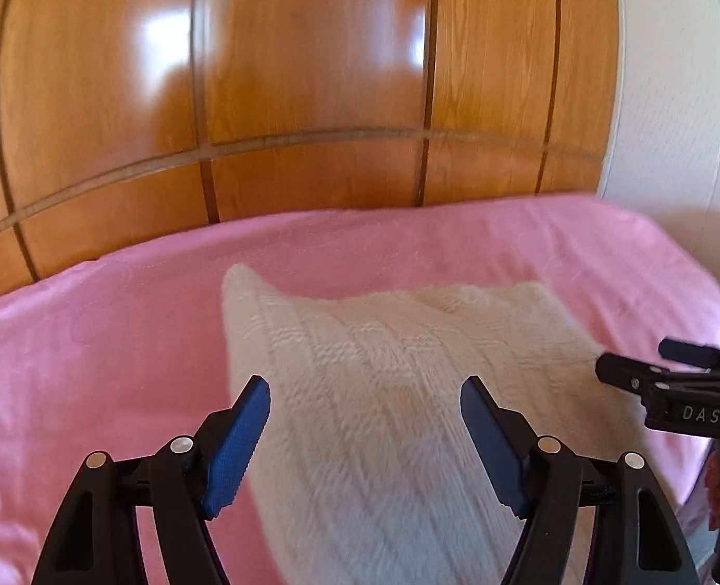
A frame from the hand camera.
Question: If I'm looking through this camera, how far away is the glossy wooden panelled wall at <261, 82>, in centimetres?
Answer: 39.5

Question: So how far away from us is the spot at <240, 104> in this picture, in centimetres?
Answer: 40.3

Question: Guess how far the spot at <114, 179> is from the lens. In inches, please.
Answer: 14.4

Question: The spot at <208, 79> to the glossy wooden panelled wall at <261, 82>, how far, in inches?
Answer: 3.3

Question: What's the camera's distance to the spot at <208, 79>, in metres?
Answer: 0.354

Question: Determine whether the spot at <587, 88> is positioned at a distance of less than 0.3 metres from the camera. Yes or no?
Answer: No.

